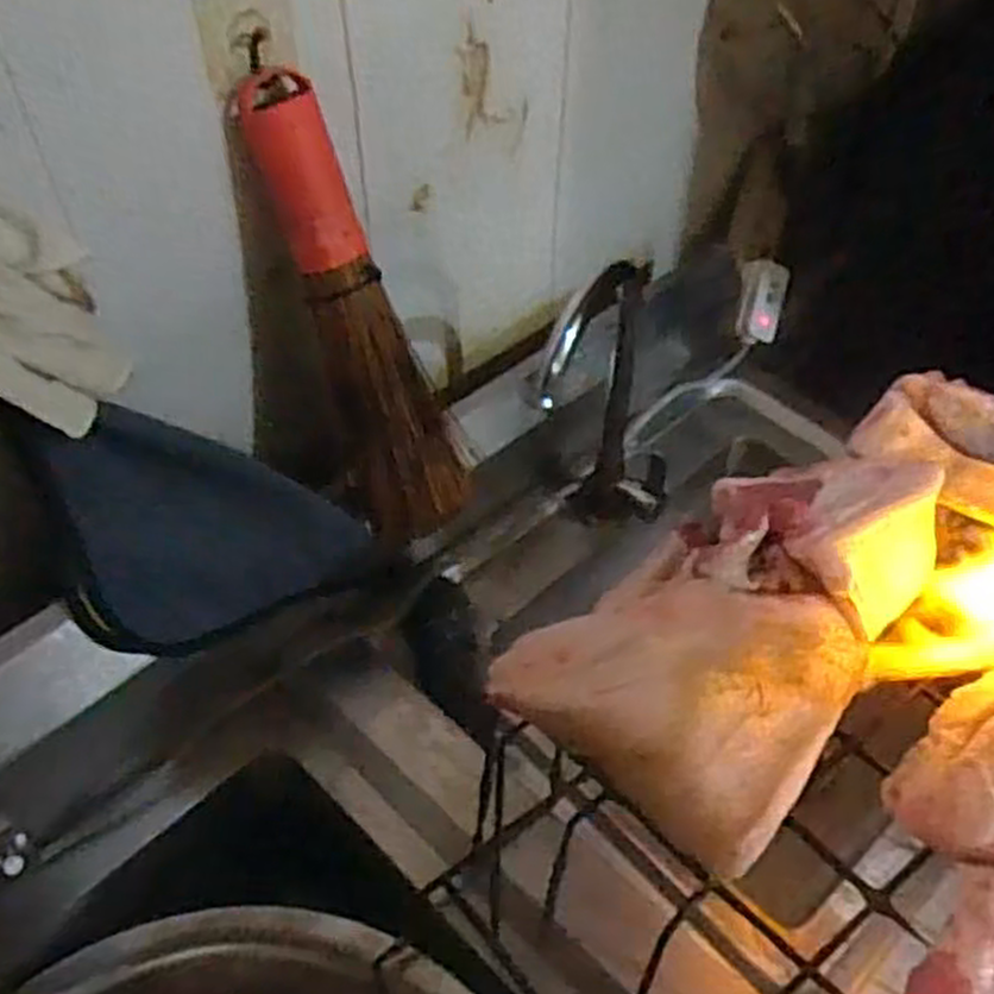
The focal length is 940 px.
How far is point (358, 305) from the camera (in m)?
0.595
